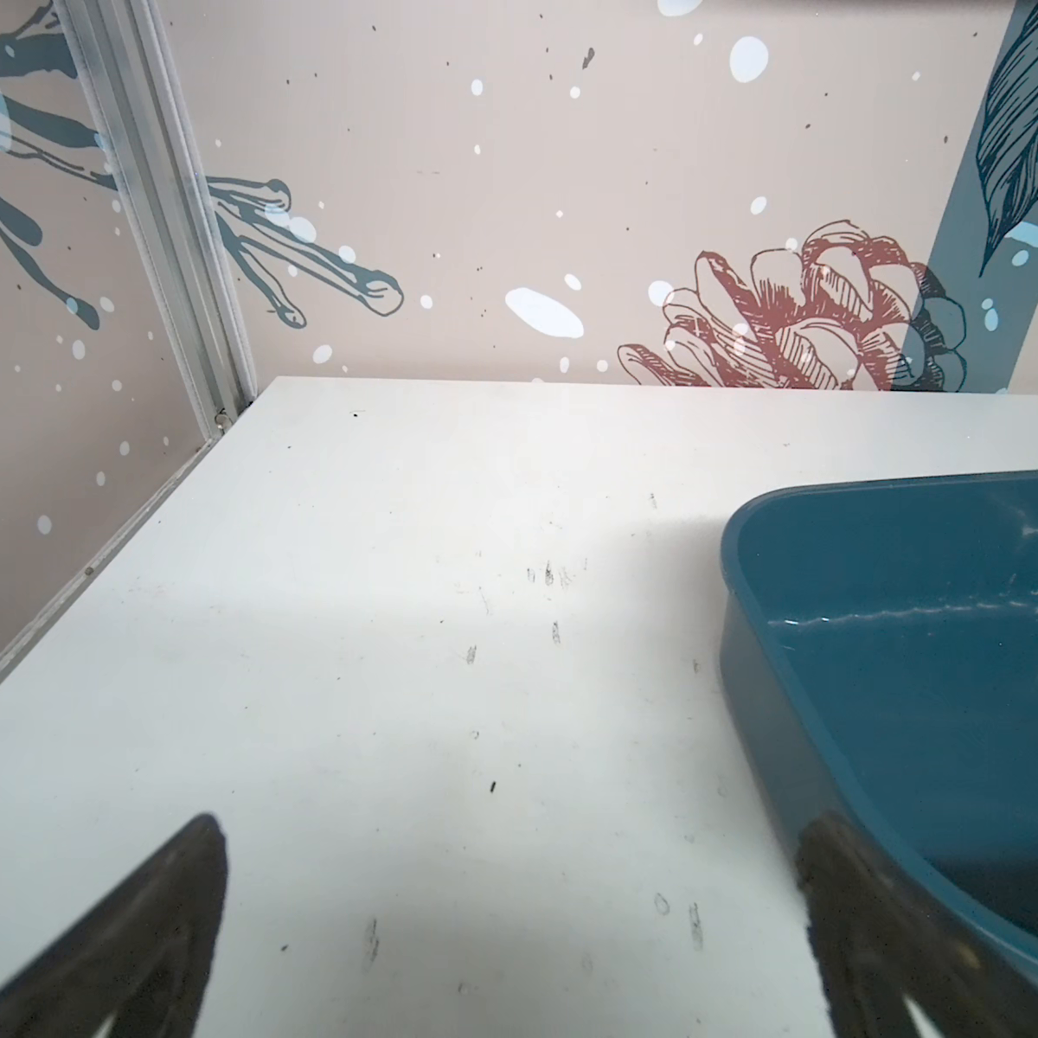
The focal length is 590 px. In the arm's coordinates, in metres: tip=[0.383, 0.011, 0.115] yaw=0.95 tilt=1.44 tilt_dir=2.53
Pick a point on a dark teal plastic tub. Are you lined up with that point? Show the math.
Dark teal plastic tub: pixel (1035, 664)
Going straight down, the gripper lands: below the image
Offset right in the image ≈ 0.223 m
Offset up in the image ≈ 0.118 m
Image right, in the arm's axes = (cos(yaw), sin(yaw)) = (cos(0.95), sin(0.95)) = (0.582, 0.813)
Image up, in the arm's axes = (-sin(yaw), cos(yaw)) = (-0.813, 0.582)
Move = offset right × image right + offset up × image up = 0.223 × (0.582, 0.813) + 0.118 × (-0.813, 0.582) = (0.034, 0.250) m
Goal = tip + move = (0.383, 0.011) + (0.034, 0.250) = (0.417, 0.261) m
Length of the move = √(0.034² + 0.250²) = 0.252 m
Lined up (within 0.02 m)? 0.252 ≥ 0.02, so no
